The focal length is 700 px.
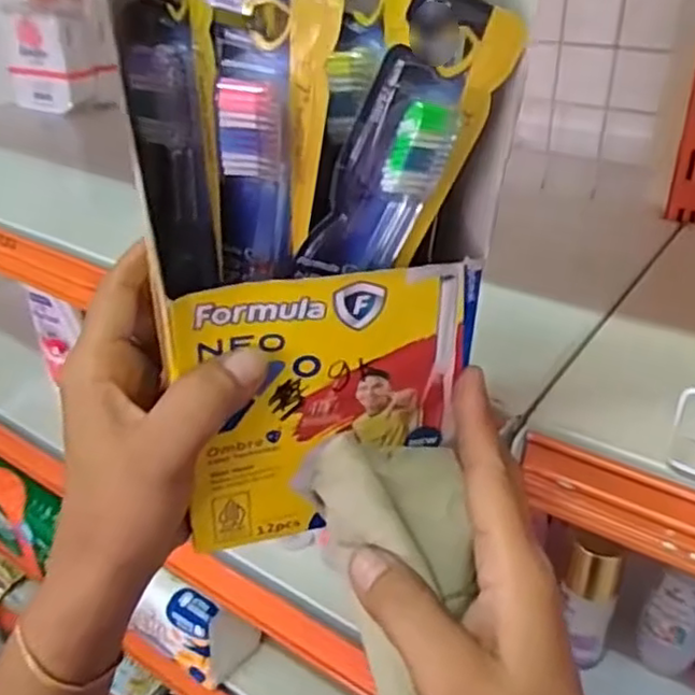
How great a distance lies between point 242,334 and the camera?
0.249 meters

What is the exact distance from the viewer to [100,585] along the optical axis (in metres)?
0.261

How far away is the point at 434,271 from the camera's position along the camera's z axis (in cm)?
25.1

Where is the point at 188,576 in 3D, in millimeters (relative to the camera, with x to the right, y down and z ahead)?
(-161, 231, 726)

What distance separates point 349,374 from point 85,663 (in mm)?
154

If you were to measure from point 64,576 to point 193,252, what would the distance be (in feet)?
0.416

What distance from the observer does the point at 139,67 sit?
22.0 cm

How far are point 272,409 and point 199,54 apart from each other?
12.8 cm

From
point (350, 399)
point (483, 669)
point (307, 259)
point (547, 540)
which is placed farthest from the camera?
point (547, 540)

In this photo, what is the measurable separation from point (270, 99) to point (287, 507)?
0.169 meters

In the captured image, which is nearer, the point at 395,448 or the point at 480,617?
the point at 480,617

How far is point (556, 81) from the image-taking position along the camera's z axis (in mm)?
636

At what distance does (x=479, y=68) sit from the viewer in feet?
0.721

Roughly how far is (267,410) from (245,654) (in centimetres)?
58.1

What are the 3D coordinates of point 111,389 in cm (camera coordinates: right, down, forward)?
(-8.9, 1.6, 26.6)

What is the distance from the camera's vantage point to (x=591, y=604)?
0.481m

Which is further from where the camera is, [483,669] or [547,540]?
[547,540]

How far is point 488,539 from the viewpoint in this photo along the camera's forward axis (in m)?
0.248

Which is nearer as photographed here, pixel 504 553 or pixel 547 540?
pixel 504 553

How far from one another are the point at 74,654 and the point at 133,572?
0.130ft

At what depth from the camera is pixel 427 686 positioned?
8.89 inches

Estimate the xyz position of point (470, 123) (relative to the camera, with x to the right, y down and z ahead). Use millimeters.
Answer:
(41, -74, 230)

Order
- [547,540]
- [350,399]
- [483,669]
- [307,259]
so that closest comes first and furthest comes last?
[483,669]
[307,259]
[350,399]
[547,540]
